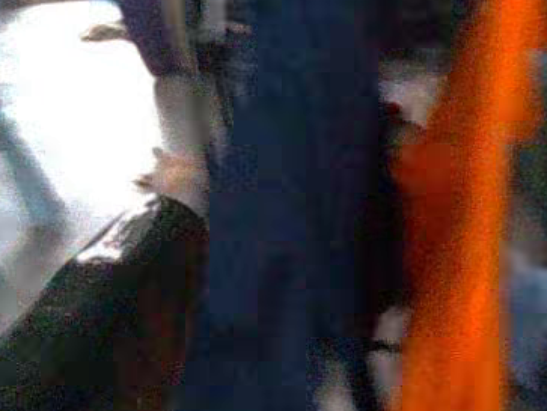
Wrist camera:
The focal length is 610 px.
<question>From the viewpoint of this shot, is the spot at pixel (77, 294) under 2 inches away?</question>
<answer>no</answer>
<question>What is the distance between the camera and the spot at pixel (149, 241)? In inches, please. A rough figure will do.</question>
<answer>3</answer>
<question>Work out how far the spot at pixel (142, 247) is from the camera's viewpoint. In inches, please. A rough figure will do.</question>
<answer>3</answer>
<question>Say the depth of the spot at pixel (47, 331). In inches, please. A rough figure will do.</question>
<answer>3</answer>
